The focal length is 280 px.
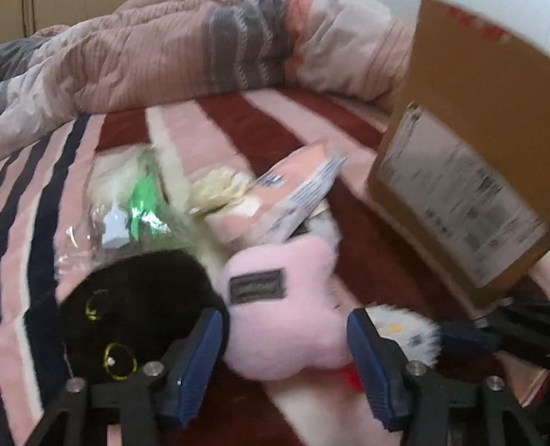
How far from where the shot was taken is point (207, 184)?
0.644 ft

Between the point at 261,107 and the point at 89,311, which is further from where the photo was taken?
the point at 261,107

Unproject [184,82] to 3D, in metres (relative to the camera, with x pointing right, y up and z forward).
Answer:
(-0.144, 0.223, 0.389)

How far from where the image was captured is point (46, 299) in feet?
0.49

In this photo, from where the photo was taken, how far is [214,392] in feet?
0.43

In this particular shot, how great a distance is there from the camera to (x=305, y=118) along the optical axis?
0.36 m

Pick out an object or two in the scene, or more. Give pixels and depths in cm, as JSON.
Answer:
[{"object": "cream flower", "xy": [216, 192], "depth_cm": 19.1}, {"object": "black plush", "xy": [133, 303], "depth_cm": 11.5}, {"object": "open cardboard box", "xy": [501, 160], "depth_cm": 12.7}, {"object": "rumpled duvet", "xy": [147, 55], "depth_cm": 36.2}, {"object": "pink packet", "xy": [285, 192], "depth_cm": 18.3}, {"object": "pink plush", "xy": [285, 312], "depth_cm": 12.1}]

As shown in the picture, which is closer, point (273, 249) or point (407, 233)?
point (273, 249)

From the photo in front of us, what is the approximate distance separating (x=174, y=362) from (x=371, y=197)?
220 mm

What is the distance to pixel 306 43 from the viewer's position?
0.38m

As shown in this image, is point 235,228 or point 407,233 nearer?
point 235,228

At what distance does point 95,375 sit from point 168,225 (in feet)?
0.32

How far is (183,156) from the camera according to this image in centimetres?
27.4

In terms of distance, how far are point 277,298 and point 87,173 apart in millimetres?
266

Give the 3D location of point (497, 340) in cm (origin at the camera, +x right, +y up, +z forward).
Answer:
(12.5, -6.4, 11.1)

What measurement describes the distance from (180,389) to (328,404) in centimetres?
9.8

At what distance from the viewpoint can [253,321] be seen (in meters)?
0.12

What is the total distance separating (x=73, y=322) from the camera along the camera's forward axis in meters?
0.11
